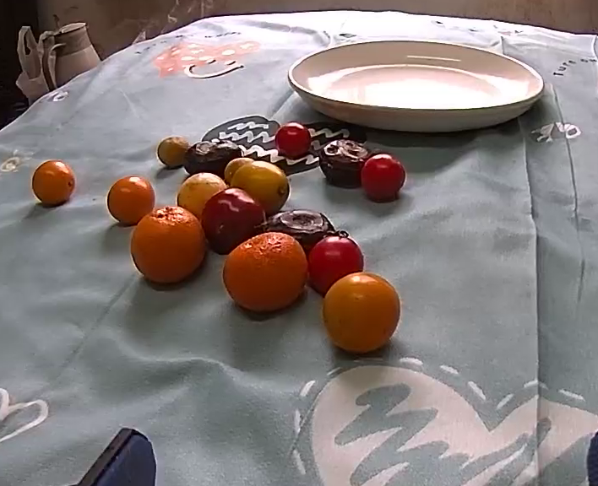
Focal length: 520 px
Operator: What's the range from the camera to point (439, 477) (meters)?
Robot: About 0.170m
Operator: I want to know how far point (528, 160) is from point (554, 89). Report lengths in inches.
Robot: About 6.9in
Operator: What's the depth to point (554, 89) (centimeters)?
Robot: About 48.6cm
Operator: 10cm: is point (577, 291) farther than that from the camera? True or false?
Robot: True
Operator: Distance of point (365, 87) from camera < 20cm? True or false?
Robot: False
